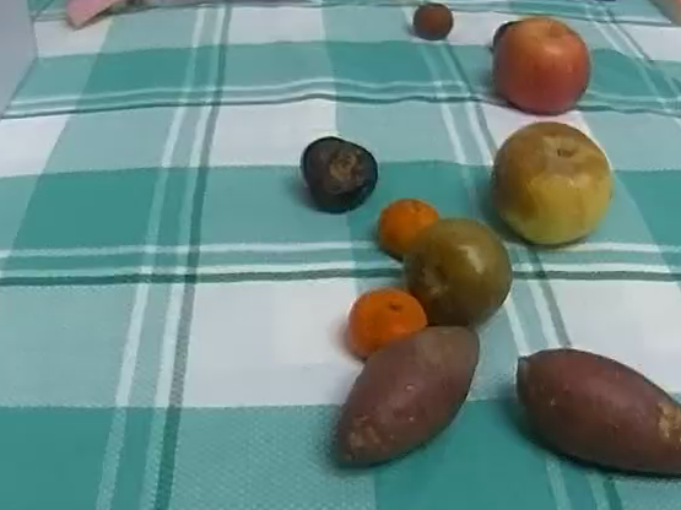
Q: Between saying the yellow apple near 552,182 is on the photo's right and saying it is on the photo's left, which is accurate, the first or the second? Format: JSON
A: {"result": "the first"}
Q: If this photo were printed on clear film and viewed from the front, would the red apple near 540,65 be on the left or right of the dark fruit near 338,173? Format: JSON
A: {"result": "right"}
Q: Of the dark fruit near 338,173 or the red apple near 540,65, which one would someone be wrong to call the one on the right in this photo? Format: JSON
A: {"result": "the dark fruit"}
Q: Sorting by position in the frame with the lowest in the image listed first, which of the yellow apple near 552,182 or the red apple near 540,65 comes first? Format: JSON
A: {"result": "the yellow apple"}
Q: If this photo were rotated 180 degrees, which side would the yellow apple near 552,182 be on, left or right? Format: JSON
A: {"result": "left"}
